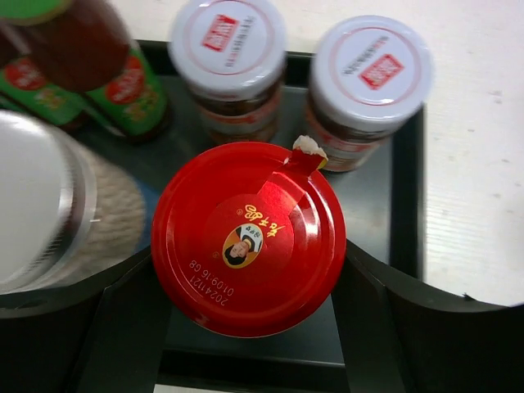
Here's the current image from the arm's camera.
The depth of the round red lid at <248, 241> is 0.105 m.
The depth of the black rectangular tray at <381, 196> is 0.247 m.
The depth of the green label at <132, 101> is 0.201 m.
The width of the round red lid at <248, 241> is 0.064 m.
